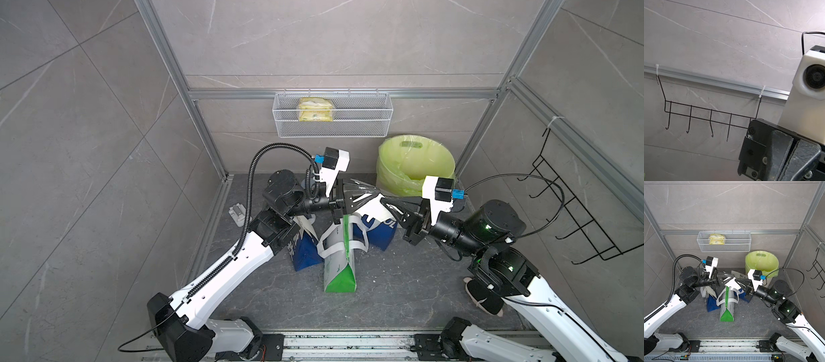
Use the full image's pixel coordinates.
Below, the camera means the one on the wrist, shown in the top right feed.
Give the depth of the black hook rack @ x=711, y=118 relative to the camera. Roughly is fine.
0.70 meters
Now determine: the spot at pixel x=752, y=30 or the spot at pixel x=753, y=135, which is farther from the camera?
the spot at pixel x=752, y=30
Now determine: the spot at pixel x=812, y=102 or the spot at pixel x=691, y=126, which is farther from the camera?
the spot at pixel x=691, y=126
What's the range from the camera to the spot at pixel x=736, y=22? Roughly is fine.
0.64 meters
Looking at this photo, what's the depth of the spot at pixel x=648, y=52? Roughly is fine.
0.67 meters
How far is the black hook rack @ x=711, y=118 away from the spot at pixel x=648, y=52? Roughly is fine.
0.31 meters
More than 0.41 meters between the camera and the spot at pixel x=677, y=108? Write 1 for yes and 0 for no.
1
